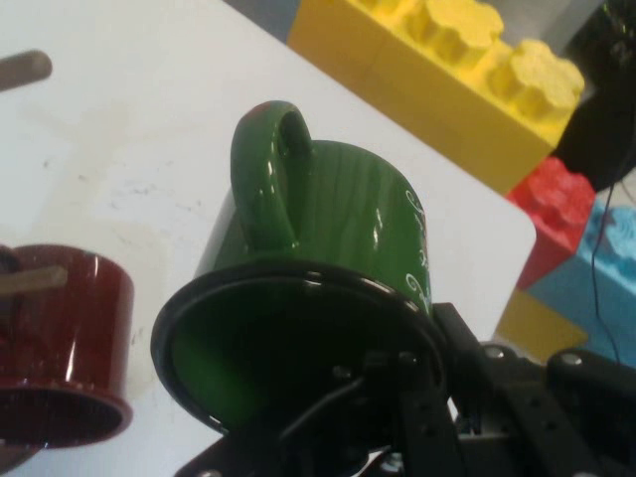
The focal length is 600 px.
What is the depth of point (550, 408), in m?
0.109
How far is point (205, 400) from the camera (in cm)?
19.0
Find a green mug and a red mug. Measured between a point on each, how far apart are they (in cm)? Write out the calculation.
Green mug: at (312, 278), depth ≈ 14.3 cm
Red mug: at (65, 295), depth ≈ 32.7 cm
Offset in the image plane ≈ 13.7 cm
Depth offset = 32.7 − 14.3 = 18.4 cm
Total distance = √(offset in the image plane² + depth offset²) = √(13.7² + 18.4²) = 22.9 cm
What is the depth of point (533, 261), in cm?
111.9
